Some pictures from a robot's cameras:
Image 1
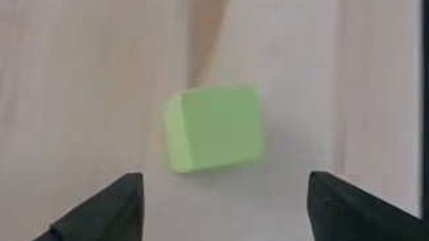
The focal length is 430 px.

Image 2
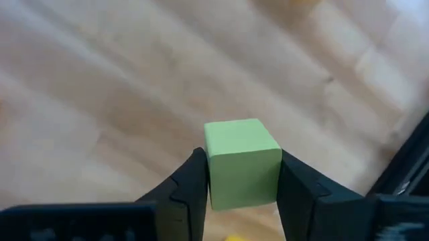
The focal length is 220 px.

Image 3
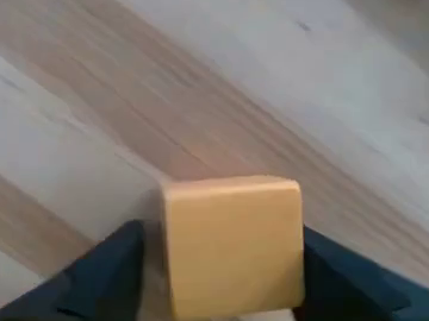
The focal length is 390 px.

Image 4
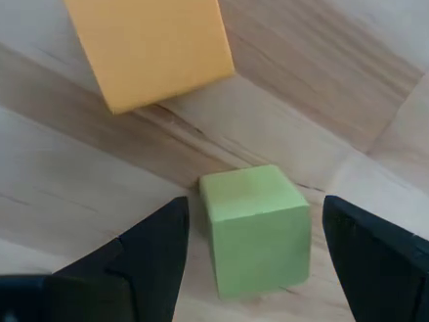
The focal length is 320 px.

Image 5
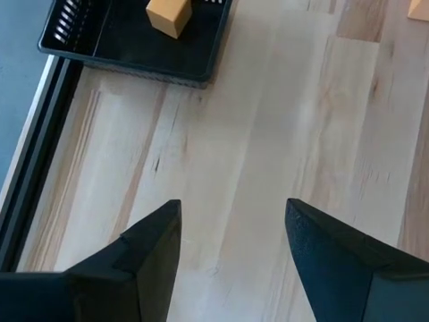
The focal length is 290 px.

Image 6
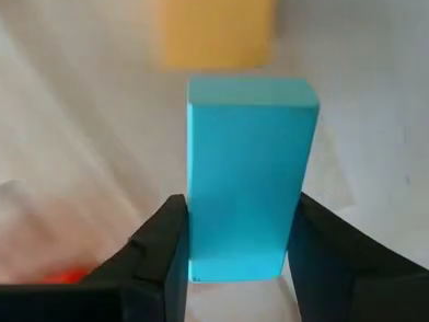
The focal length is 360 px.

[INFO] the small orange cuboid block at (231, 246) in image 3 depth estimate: 3.3 inches
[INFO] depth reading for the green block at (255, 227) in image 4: 3.6 inches
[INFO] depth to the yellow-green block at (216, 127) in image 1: 6.2 inches
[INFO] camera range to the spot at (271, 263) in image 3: 3.4 inches
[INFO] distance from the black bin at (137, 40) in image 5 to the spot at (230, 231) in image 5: 8.2 inches
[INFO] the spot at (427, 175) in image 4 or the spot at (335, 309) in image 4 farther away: The spot at (335, 309) in image 4
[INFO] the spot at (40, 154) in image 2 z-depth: 6.1 inches
